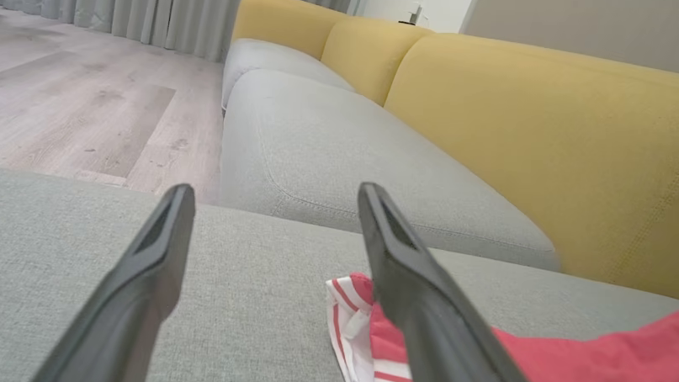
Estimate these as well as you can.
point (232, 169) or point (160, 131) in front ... point (232, 169)
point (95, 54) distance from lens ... 233 centimeters
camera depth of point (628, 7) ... 115 centimeters
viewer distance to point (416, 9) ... 232 centimeters
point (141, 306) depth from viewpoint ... 7 centimeters
